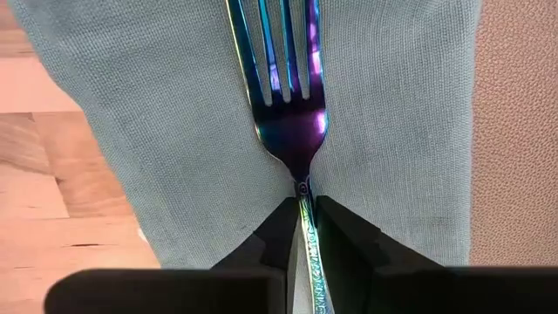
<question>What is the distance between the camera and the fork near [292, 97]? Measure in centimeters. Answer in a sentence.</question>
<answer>The fork near [292, 97] appears at a camera distance of 9.3 centimetres.</answer>
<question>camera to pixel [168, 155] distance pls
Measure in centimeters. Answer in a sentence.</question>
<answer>The z-distance from the camera to pixel [168, 155] is 10.3 centimetres.</answer>
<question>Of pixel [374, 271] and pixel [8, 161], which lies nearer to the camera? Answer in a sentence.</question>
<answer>Between pixel [374, 271] and pixel [8, 161], the one more in the foreground is pixel [374, 271].</answer>
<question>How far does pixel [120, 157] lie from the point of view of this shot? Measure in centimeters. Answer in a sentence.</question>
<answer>The z-distance from the camera to pixel [120, 157] is 10.6 centimetres.</answer>
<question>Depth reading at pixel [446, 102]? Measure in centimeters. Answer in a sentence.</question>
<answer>Pixel [446, 102] appears at a camera distance of 10.0 centimetres.</answer>
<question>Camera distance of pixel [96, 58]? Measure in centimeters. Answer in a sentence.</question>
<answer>The camera is separated from pixel [96, 58] by 8.7 centimetres.</answer>
